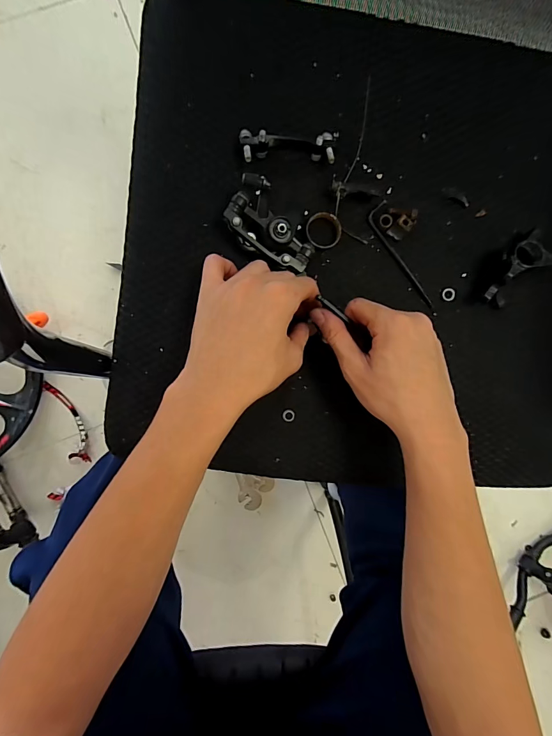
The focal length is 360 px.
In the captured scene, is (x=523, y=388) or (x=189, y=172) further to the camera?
(x=523, y=388)

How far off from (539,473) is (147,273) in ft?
1.415

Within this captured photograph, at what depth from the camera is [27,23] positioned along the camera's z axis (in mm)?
684

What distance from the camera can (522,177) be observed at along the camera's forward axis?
13.59 inches

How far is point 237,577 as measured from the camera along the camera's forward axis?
0.829 m

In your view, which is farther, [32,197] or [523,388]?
[32,197]

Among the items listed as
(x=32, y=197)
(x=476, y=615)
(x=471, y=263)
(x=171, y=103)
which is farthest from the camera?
(x=32, y=197)

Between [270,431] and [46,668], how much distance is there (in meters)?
0.215

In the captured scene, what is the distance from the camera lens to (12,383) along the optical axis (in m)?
0.808

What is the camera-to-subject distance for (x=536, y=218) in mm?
347

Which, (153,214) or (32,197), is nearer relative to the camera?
(153,214)

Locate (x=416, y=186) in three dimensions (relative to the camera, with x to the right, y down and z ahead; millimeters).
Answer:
(133, -172, 342)

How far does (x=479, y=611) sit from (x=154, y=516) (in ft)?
0.756

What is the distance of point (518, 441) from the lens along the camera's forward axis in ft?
1.173

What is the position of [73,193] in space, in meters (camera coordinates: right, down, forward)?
(-0.425, -0.365, 0.757)

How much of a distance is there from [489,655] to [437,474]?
0.411 ft

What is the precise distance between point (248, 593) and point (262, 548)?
10.7cm

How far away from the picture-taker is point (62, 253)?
0.761 metres

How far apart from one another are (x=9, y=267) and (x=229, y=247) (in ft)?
2.157

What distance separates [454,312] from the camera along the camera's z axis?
0.351 m

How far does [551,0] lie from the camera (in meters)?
0.333

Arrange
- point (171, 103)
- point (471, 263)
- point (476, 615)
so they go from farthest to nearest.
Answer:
point (471, 263) → point (171, 103) → point (476, 615)

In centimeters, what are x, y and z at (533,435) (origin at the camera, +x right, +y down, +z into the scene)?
(25.5, 6.7, 35.7)
